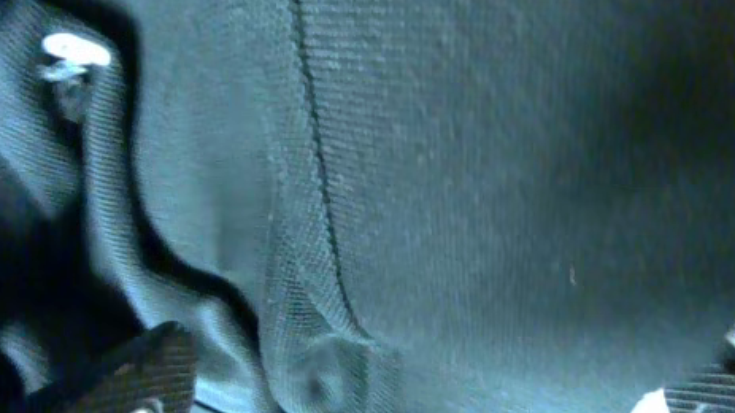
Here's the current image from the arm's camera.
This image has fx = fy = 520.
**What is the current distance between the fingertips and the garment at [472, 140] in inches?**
2in

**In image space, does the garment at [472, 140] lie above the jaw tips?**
yes

